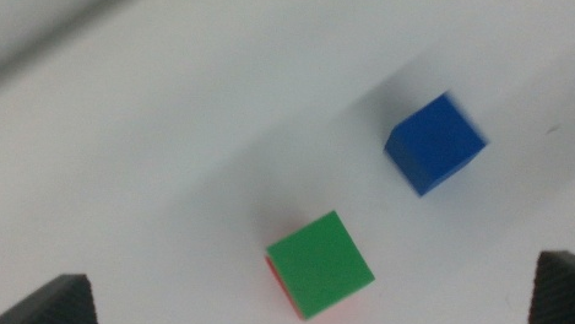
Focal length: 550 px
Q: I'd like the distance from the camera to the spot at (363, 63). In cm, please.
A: About 49.4 cm
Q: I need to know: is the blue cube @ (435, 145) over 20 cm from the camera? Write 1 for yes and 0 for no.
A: 1
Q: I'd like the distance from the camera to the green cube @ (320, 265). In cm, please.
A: About 34.1 cm
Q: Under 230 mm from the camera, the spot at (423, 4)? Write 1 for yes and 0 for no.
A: 0
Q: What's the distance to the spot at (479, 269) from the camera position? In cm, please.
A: About 43.1 cm
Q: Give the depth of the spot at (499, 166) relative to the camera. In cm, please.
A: About 45.4 cm
